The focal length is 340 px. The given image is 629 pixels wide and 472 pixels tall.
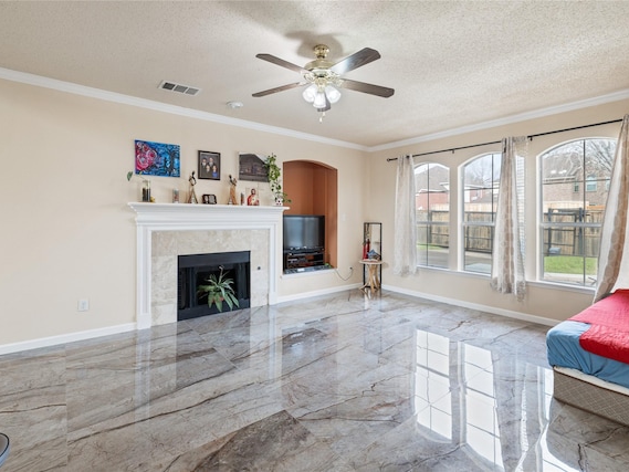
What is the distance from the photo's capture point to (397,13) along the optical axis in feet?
7.68

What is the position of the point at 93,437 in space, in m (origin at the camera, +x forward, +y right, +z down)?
(2.13, -1.38, 1.26)

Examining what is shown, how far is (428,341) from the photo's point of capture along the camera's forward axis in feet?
12.3

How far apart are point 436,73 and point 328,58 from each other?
3.57 ft

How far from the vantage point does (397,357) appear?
3329 mm

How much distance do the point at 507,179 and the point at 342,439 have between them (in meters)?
3.92

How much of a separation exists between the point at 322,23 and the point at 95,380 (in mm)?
3336

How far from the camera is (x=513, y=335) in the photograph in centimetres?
394

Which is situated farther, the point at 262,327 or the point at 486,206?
the point at 486,206

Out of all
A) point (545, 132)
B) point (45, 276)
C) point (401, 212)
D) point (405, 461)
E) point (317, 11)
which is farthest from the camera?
point (401, 212)

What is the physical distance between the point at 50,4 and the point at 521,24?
3269 mm

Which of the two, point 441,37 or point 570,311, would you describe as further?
point 570,311

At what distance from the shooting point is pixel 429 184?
575 cm

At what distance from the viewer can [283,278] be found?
552 cm

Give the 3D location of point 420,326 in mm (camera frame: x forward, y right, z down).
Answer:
(4252, 1318, 1128)

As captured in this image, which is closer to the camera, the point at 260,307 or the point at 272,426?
the point at 272,426

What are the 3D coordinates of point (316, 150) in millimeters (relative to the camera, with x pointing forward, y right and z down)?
(5856, 36, -1457)

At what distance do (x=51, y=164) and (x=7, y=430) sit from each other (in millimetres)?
2546

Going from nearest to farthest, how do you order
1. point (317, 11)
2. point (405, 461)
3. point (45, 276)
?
point (405, 461), point (317, 11), point (45, 276)

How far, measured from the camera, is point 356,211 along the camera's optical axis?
655 cm

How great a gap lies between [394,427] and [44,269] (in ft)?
12.1

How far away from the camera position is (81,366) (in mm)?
3101

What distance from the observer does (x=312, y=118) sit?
4774 millimetres
